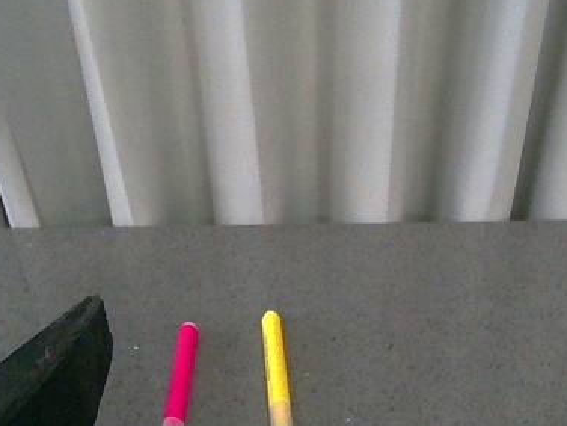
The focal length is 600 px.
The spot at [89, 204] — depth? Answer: ~72.3 cm
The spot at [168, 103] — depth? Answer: ~65.2 cm
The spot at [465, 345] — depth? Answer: ~49.7 cm
